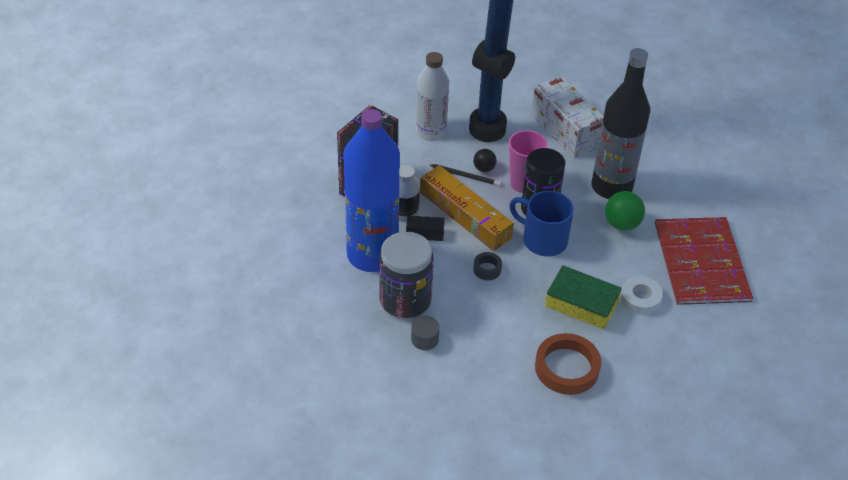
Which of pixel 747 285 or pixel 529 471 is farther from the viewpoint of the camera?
pixel 747 285

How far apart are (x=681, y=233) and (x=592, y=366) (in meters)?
0.353

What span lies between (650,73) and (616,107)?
415 millimetres

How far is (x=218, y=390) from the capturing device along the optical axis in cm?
182.2

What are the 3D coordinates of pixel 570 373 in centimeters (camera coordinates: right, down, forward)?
(23.0, 21.0, 186.1)

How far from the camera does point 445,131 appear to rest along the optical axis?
2.217 meters

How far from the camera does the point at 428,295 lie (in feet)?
6.265

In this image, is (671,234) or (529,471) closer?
(529,471)

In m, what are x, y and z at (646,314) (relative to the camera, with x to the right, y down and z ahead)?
(0.365, 0.122, 1.946)

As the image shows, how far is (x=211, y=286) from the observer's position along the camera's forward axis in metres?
1.961

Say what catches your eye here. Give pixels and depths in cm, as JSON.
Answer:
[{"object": "sponge", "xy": [583, 297], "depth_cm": 191.8}, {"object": "ball", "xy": [484, 160], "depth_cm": 212.9}]

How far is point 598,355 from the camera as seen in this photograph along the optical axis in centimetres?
185.6

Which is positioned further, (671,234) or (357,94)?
(357,94)

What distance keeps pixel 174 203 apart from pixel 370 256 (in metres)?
0.383

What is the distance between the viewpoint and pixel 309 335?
74.72 inches

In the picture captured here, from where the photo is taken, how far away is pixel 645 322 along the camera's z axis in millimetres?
1934

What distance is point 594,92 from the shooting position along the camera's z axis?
232.0 centimetres

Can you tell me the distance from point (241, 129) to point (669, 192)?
2.620 ft
